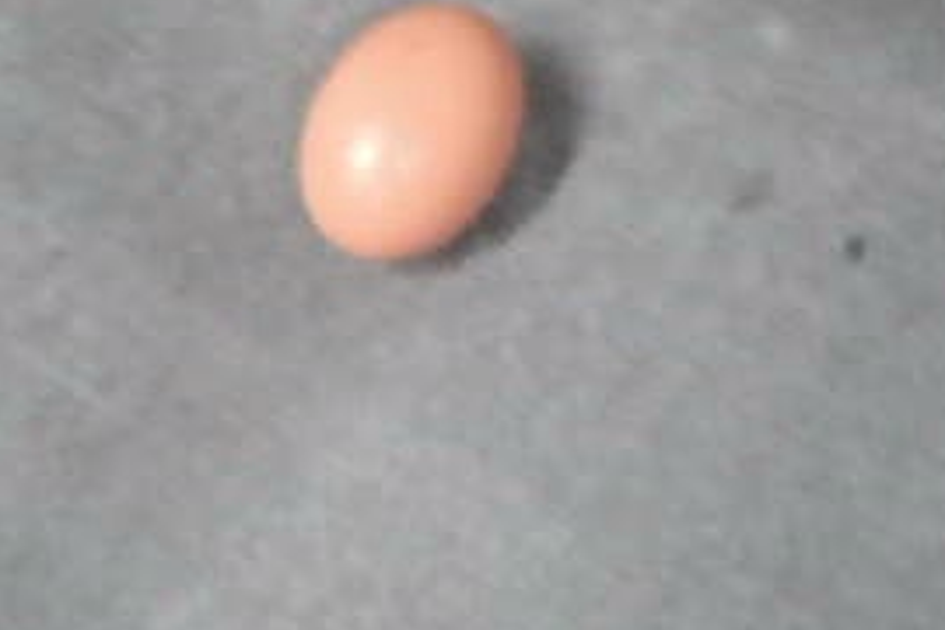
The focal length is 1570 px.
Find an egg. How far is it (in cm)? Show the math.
Pixel: (414, 131)
Edges: (413, 8), (413, 257)
Size in the image = 257 - 8 = 249 px
Real size ≈ 5.3 cm
Distance from the camera = focal length * real size / size in the image = 1570 * 5.3 / 249 = 33.4 cm
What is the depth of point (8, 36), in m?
0.405
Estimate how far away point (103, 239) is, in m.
0.374
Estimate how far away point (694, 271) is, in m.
0.333
